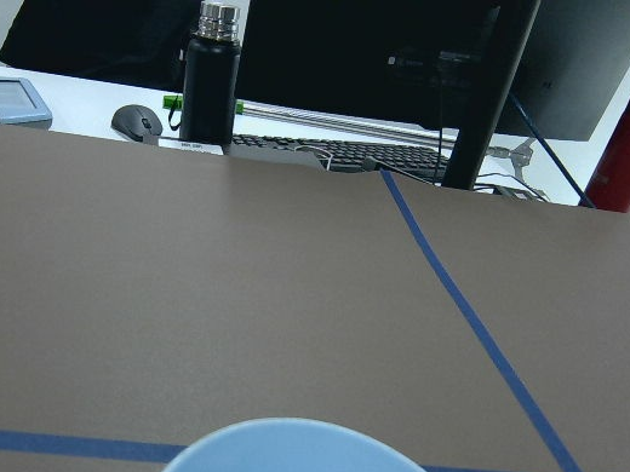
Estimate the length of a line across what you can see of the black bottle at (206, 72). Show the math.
Actual size ≈ 6.0 cm
Endpoints: (185, 70), (235, 75)
Apparent size = √((235 - 185)² + (75 - 70)²) = 50 px
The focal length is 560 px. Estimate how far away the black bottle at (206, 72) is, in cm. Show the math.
Depth = focal length × actual size / apparent size = 560 × 6.0 / 50 = 67.2 cm
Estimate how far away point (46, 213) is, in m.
0.399
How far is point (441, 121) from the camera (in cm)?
68.9
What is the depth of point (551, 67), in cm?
69.8
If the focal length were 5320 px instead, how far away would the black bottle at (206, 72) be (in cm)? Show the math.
Depth = focal length × actual size / apparent size = 5320 × 6.0 / 50 = 638.4 cm
